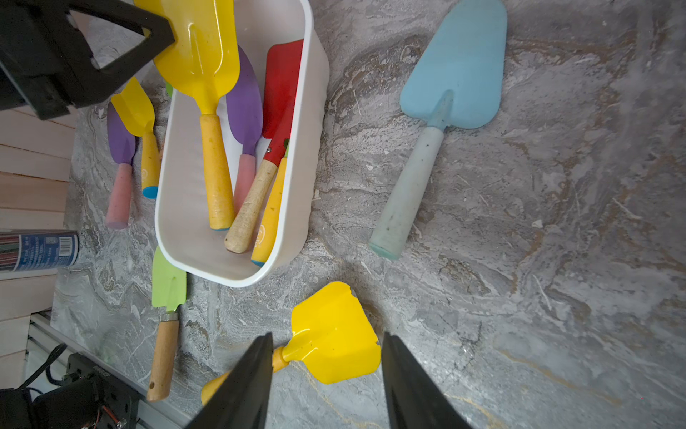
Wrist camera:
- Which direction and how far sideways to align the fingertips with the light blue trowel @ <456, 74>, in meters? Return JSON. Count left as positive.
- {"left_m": -0.102}
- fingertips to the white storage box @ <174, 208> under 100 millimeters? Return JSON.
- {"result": false}
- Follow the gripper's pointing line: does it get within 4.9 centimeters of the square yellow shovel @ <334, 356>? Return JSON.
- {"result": false}
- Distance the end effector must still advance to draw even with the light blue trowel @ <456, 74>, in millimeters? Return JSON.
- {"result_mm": 161}
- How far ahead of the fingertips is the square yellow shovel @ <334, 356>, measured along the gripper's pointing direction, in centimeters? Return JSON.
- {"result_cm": 7.9}
